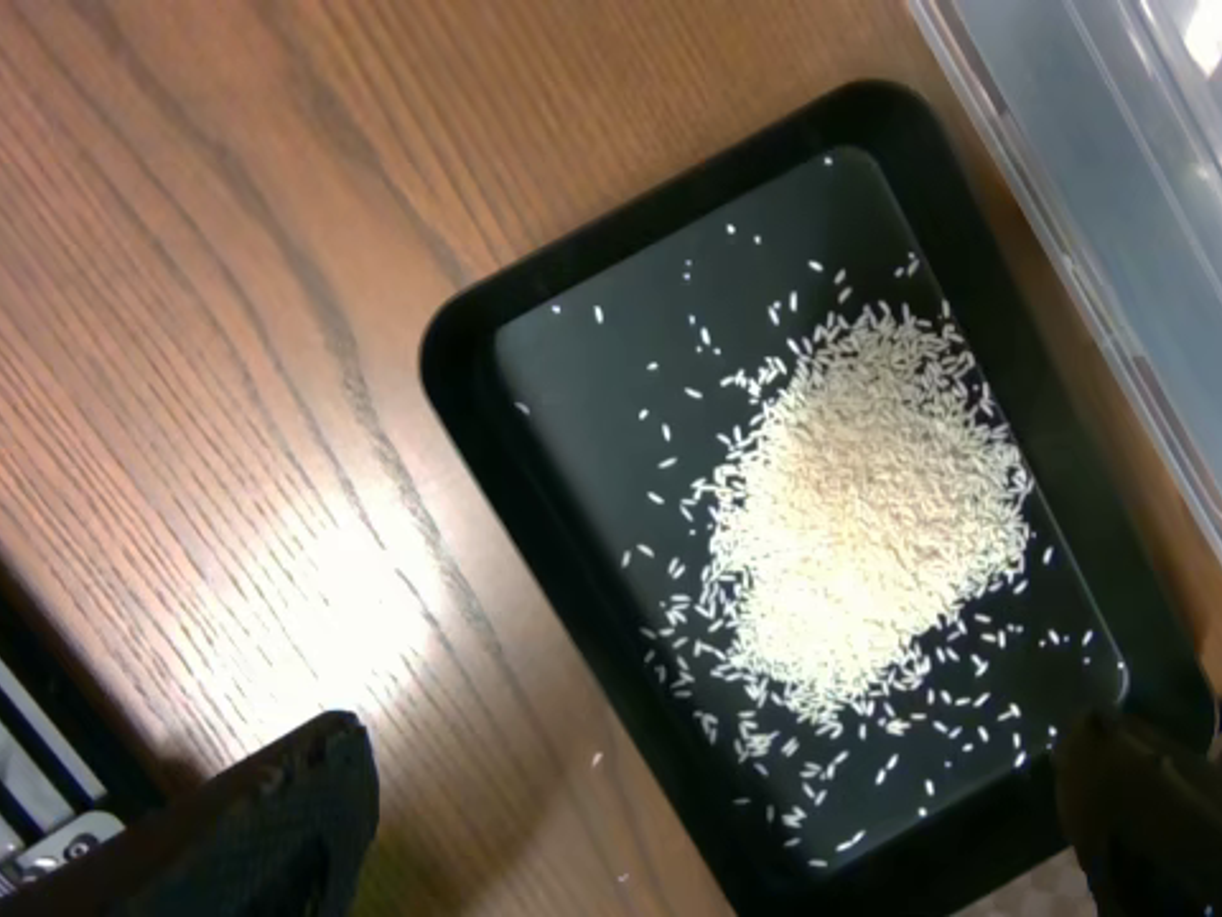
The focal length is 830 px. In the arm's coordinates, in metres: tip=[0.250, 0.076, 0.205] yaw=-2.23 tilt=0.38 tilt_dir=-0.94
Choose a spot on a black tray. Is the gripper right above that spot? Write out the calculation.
Black tray: pixel (838, 192)
Where the gripper would land: (644, 501)
Offset right in the image ≈ 0.069 m
Offset up in the image ≈ 0.113 m
Image right, in the arm's axes = (cos(yaw), sin(yaw)) = (cos(-2.23), sin(-2.23)) = (-0.612, -0.790)
Image up, in the arm's axes = (-sin(yaw), cos(yaw)) = (0.790, -0.612)
Move = offset right · image right + offset up · image up = 0.069 · (-0.612, -0.790) + 0.113 · (0.790, -0.612) = (0.047, -0.124) m
Target = tip + move = (0.250, 0.076) + (0.047, -0.124) = (0.297, -0.048) m
Length of the move = √(0.047² + (-0.124)²) = 0.133 m
Lined up (within 0.02 m)? 0.133 ≥ 0.02, so no
